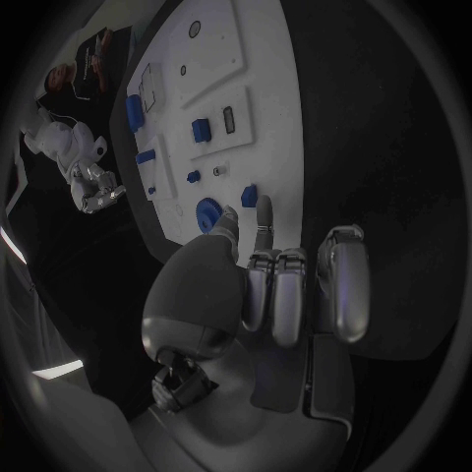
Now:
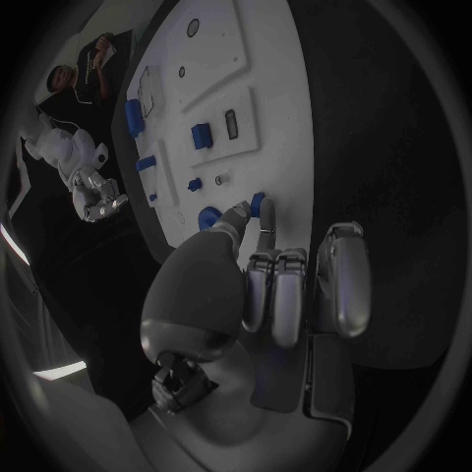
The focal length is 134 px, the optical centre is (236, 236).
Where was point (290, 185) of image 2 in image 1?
[282, 175]
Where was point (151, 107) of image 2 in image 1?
[153, 103]
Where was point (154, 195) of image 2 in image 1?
[153, 188]
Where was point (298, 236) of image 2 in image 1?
[291, 223]
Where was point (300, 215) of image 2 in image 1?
[292, 204]
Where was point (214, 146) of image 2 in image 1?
[213, 139]
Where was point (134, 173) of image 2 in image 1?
[132, 167]
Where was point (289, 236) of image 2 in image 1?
[282, 222]
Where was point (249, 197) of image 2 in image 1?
[244, 187]
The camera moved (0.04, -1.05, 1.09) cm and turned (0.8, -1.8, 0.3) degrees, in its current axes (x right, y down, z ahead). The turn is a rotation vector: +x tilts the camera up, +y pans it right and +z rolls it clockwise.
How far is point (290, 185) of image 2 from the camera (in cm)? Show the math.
Match in image 1: (282, 175)
Lens distortion: too large to triangulate
Estimated depth ≈ 12.4 cm
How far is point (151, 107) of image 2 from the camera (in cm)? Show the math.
Match in image 1: (153, 103)
Lens distortion: too large to triangulate
Estimated depth ≈ 15.1 cm
